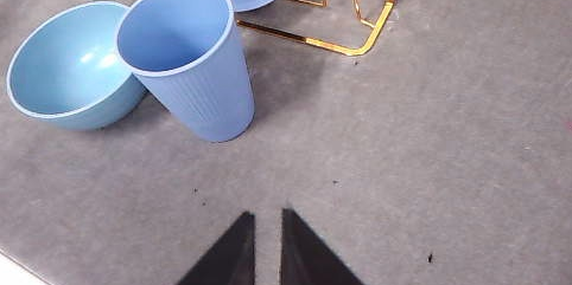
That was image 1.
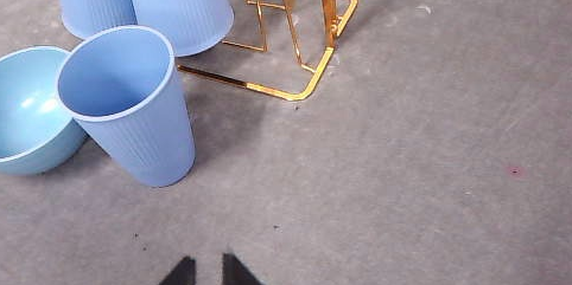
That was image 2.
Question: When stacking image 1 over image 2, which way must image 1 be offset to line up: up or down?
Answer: down

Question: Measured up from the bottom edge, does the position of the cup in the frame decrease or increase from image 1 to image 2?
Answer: decrease

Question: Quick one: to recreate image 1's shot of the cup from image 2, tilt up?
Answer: no

